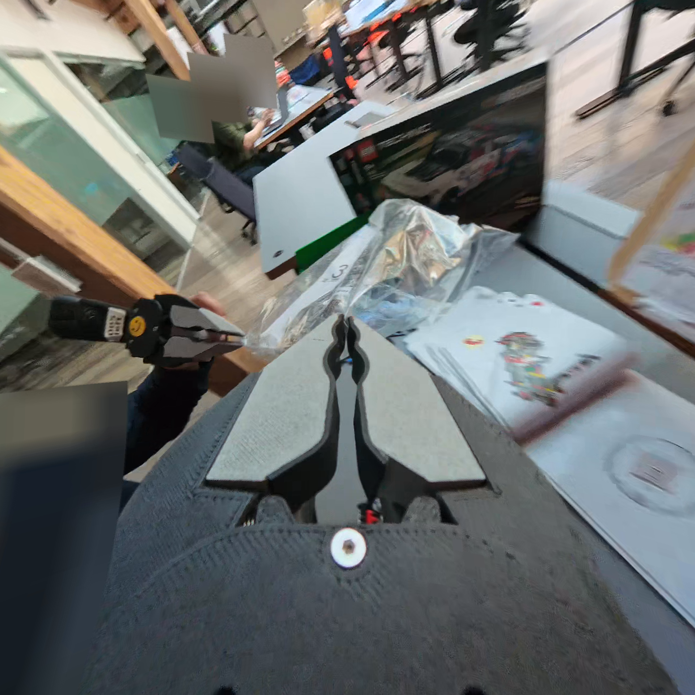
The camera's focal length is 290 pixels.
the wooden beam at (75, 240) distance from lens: 79 centimeters
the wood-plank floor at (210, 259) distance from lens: 375 centimeters
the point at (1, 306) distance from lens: 243 centimeters
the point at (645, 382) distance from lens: 39 centimeters
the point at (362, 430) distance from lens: 8 centimeters
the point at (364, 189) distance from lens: 76 centimeters
